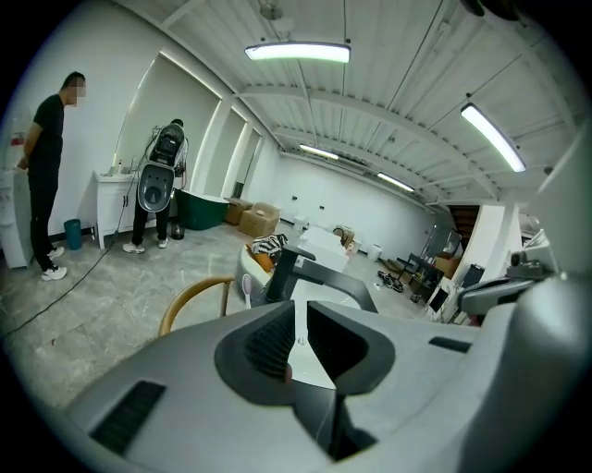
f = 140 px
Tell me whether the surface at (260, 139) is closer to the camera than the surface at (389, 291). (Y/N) N
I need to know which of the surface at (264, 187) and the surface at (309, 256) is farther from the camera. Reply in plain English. The surface at (264, 187) is the farther one.
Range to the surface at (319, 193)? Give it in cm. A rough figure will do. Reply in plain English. About 467 cm from the camera.
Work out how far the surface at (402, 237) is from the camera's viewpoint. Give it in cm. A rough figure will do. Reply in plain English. Approximately 447 cm.
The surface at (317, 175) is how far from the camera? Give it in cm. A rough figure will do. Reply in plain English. Estimated at 458 cm.
